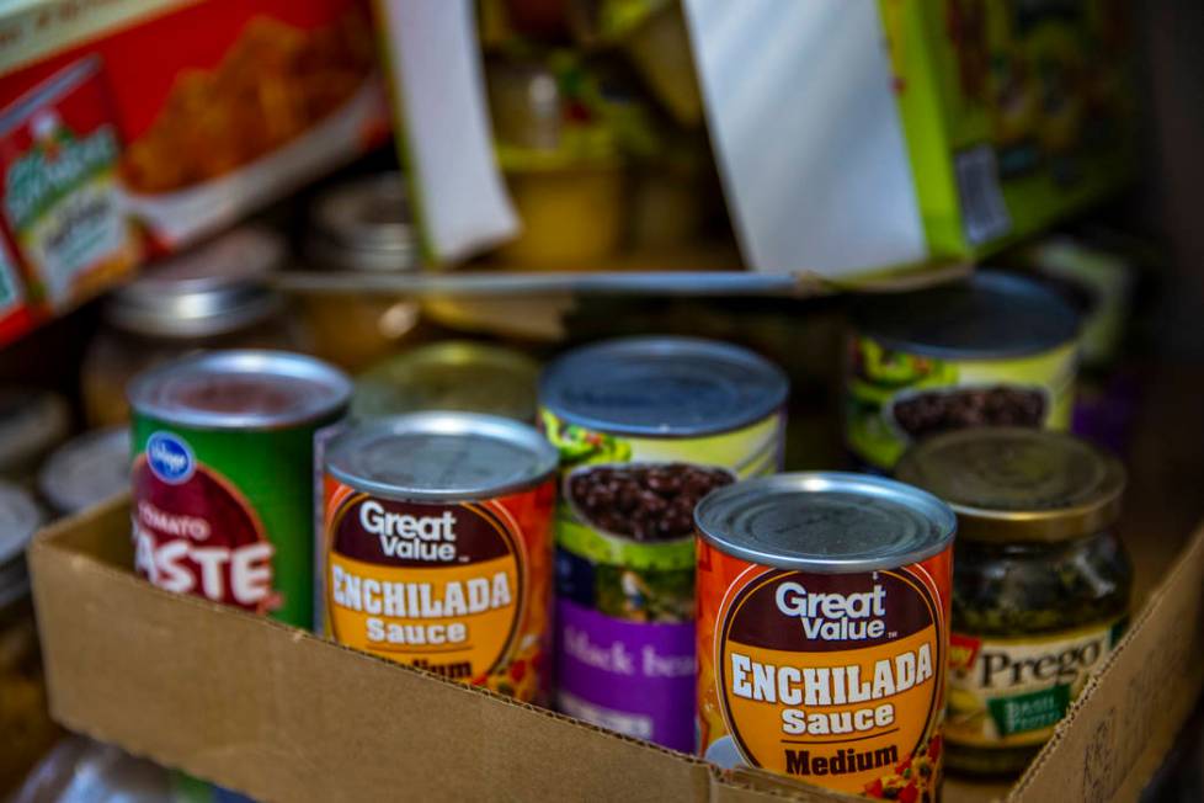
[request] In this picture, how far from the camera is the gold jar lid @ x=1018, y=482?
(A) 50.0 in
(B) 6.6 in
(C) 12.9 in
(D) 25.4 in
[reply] D
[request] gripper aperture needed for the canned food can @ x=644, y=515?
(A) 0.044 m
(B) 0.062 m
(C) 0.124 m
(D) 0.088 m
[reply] B
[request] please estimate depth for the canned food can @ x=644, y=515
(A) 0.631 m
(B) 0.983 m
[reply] A
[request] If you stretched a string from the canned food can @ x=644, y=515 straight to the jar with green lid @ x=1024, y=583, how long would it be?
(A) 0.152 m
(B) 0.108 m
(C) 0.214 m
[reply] B
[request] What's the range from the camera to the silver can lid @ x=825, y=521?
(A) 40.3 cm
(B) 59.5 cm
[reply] B
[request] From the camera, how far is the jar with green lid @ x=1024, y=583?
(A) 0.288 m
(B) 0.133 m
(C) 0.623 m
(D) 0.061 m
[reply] C
